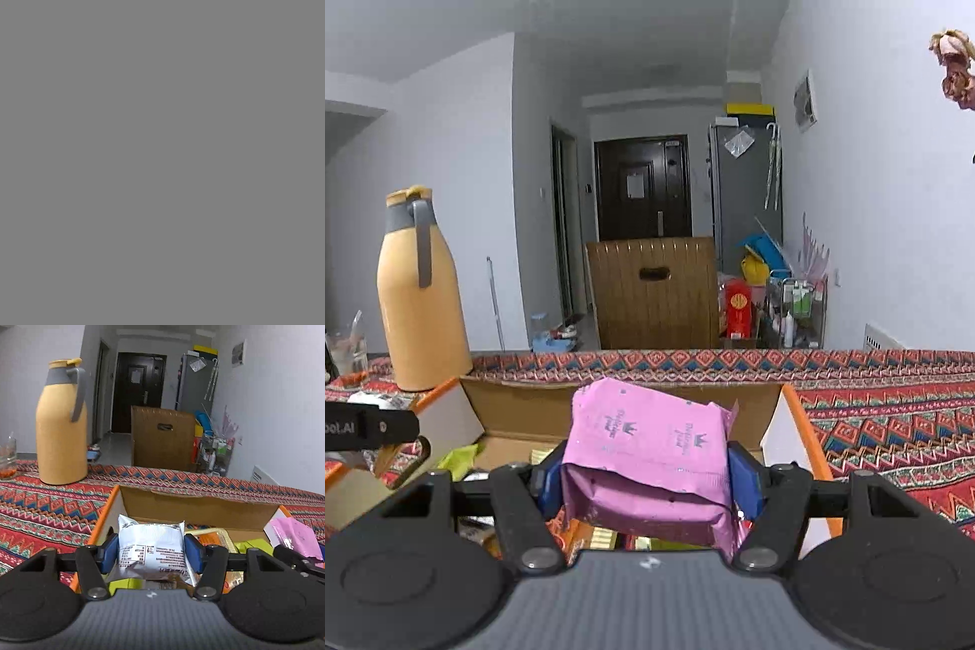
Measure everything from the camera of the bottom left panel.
The white packet near (152, 545) is less than 0.05 m from camera, true? (yes/no)
No.
The worktop near (30, 500) is how far from the camera?
0.331 m.
Give me the range from the camera to the spot at (272, 352).
1.043 m.
